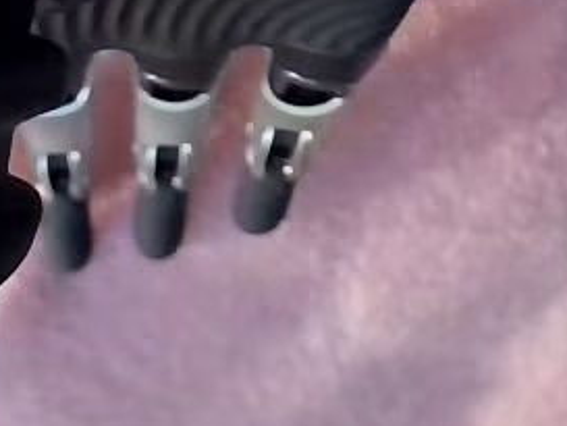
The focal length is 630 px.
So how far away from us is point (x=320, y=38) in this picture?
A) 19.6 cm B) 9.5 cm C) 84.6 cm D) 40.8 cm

B

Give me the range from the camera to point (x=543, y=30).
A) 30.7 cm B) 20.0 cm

B

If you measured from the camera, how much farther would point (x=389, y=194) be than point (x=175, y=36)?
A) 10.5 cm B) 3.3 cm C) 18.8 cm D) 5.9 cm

A

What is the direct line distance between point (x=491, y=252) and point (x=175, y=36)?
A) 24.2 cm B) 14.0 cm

B

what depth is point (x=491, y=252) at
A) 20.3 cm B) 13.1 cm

A

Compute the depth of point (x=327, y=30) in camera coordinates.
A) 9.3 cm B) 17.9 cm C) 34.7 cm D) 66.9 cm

A

